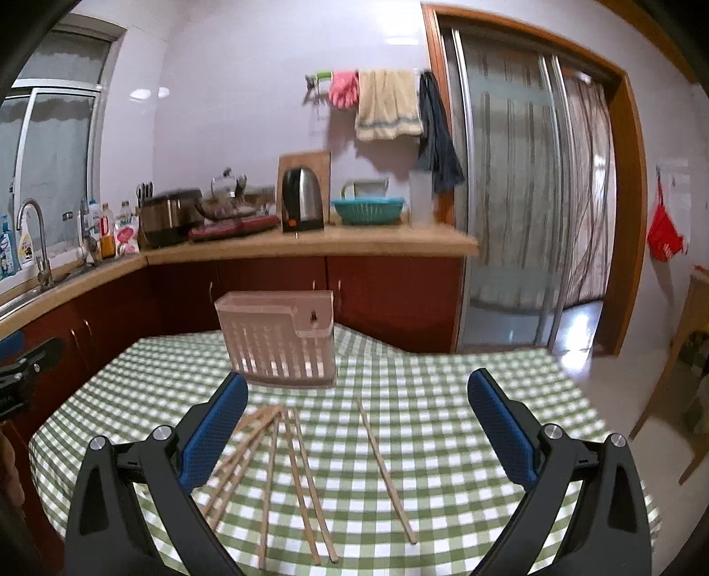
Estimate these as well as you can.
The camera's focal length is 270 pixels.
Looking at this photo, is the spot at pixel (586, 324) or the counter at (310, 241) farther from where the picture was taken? the spot at pixel (586, 324)
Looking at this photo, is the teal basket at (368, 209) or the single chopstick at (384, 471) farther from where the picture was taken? the teal basket
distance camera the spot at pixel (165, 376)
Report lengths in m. 0.434 m
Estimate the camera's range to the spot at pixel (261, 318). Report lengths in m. 0.383 m
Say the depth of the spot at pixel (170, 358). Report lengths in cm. 50.2 cm
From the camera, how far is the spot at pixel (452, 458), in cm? 28.1 cm
